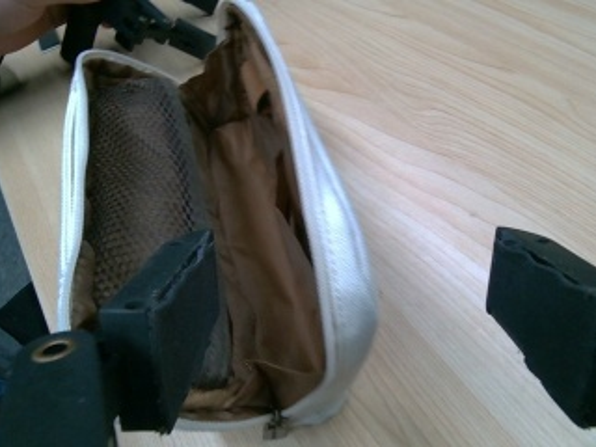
Find which of the surface at (235, 136) and the surface at (108, 103) lies farther from the camera. Use a full sentence.
Answer:
Between the surface at (235, 136) and the surface at (108, 103), the object deeper in the scene is the surface at (235, 136).
The surface at (15, 203) and the surface at (183, 95): which of them is farther from the lens? Use a full sentence.
Answer:
Measured from the camera, the farther of the surface at (15, 203) and the surface at (183, 95) is the surface at (15, 203).
Checking: how far is the surface at (356, 425) from my camera right now? In mm, please. Use a full sentence.
Answer:
In this image, the depth of the surface at (356, 425) is roughly 182 mm.
Ranking the surface at (565, 280) and the surface at (123, 244) by distance from the camera, which comes out farther? Use a full sentence.
Answer:
Comparing the surface at (123, 244) and the surface at (565, 280), the more distant object is the surface at (123, 244).
In the actual world, the surface at (108, 103) is how far from the surface at (123, 244)? In mm, please. Reply in plain English.
Answer:
Straight-line distance, the surface at (108, 103) to the surface at (123, 244): 96 mm.
